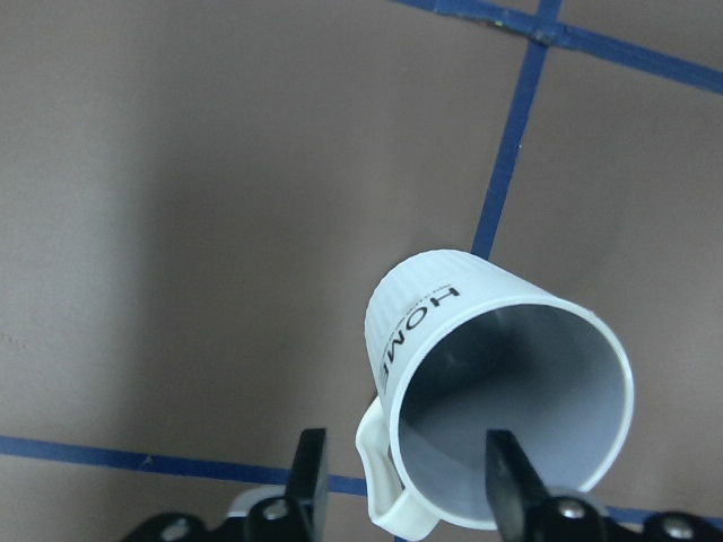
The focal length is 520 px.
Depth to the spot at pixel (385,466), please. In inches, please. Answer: Approx. 9.0 in.
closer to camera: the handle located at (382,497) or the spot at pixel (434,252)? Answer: The handle located at (382,497).
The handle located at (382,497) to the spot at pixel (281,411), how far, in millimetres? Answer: Approx. 80 mm.
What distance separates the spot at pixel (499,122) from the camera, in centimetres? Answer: Approx. 25.0 cm.
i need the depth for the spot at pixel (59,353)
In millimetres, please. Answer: Approx. 250 mm.
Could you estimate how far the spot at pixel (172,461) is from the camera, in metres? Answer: Approx. 0.268 m.
